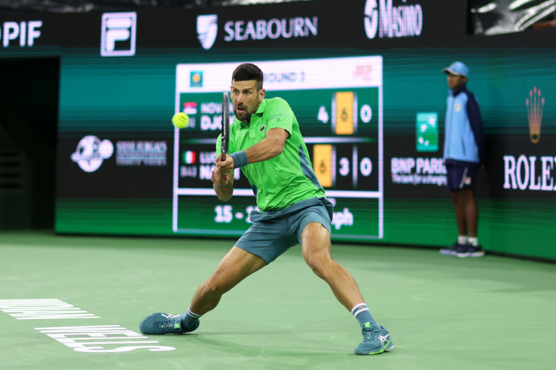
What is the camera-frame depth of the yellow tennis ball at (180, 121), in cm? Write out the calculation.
Opposite edges: (171, 120), (189, 120)
Actual size across the view: about 15.8 cm
Size in the image = 189 - 171 = 18 px
Focal length: about 1660 px
Depth = focal length * actual size / size in the image = 1660 * 15.8 / 18 = 1457.1 cm
